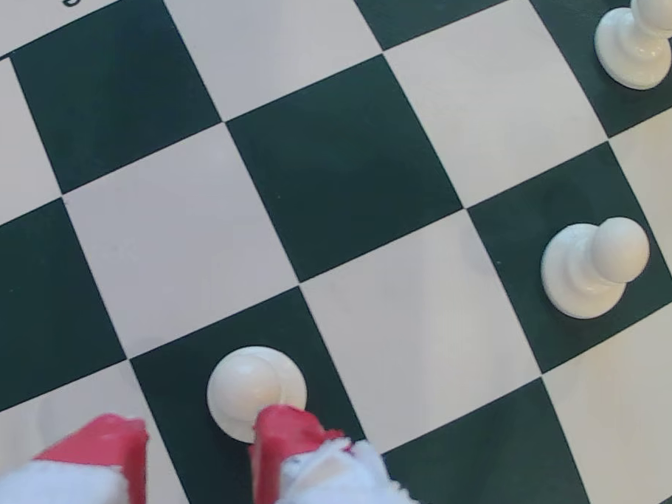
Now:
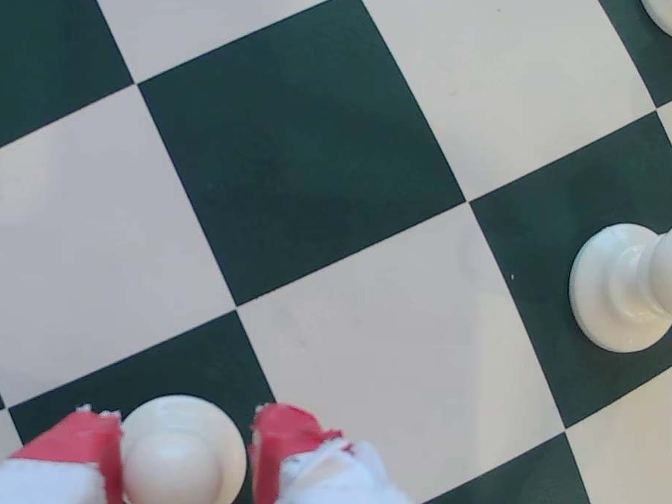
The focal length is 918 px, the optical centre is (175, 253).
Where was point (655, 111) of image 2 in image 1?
[607, 141]
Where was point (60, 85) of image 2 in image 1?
[167, 122]
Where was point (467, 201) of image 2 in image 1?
[464, 208]
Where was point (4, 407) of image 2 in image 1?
[126, 358]
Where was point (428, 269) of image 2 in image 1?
[436, 257]
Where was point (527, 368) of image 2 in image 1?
[509, 329]
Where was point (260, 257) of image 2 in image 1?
[315, 246]
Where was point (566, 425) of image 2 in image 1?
[542, 372]
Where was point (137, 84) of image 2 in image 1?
[224, 122]
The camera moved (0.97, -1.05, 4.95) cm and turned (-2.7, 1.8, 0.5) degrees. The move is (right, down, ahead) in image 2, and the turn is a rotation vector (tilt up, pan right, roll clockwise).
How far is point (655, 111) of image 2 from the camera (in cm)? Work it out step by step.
In image 1: (607, 141)
Lens distortion: too large to triangulate
Estimated depth ~ 12.4 cm
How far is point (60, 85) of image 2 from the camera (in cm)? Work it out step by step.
In image 1: (167, 122)
Lens distortion: small
Corrected for the turn = (167, 122) rotated by (2.7, -1.8, -0.5) degrees = (137, 78)
Disparity in x = 137 - 60 = 77 px
Pixels from centre = 137 - 175 = -38 px
Depth = (focal length * move right - pixels from centre * move ahead) / disparity = (918 * 0.97 - (-38) * 4.95) / 77 = (890.46 - (-188.1)) / 77 = 1078.56 / 77 = 14.0 cm
